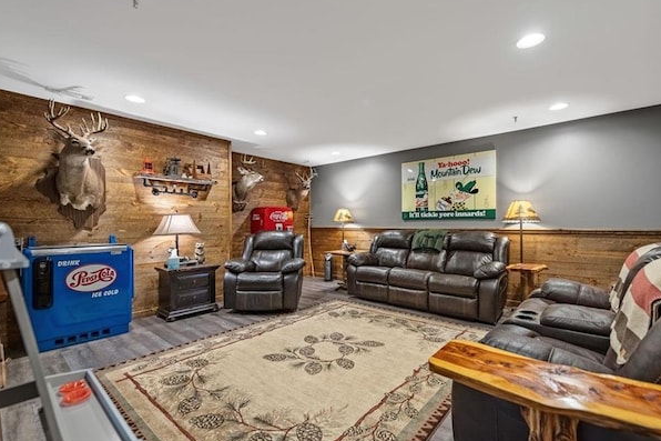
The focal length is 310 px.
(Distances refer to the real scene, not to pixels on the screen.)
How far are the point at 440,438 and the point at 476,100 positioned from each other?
305 centimetres

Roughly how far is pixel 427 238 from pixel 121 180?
409 centimetres

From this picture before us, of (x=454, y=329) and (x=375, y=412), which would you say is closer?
(x=375, y=412)

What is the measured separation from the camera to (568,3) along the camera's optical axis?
1.82m

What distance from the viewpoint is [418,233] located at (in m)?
4.71

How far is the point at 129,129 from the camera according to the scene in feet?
12.7

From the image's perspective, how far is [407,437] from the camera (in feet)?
5.56

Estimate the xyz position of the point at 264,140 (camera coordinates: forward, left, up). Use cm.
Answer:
(482, 100, 123)

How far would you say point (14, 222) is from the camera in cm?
316

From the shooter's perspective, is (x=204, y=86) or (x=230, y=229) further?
(x=230, y=229)

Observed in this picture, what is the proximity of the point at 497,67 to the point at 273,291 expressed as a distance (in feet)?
10.9

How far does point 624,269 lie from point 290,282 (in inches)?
126

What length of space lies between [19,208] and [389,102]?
12.7 ft

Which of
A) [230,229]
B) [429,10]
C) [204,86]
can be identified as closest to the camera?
[429,10]

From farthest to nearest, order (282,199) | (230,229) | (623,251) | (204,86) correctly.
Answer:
1. (282,199)
2. (230,229)
3. (623,251)
4. (204,86)

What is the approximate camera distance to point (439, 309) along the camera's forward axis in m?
3.83

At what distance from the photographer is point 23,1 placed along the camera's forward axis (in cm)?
189

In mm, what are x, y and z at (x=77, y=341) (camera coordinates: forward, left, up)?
(3119, 2470, -1181)

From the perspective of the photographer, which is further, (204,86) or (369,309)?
(369,309)

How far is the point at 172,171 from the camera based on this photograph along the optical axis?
416cm

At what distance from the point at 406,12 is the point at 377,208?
4.13m

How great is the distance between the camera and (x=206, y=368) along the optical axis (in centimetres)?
249

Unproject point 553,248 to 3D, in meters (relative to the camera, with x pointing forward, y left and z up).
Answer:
(3.99, -2.93, -0.36)
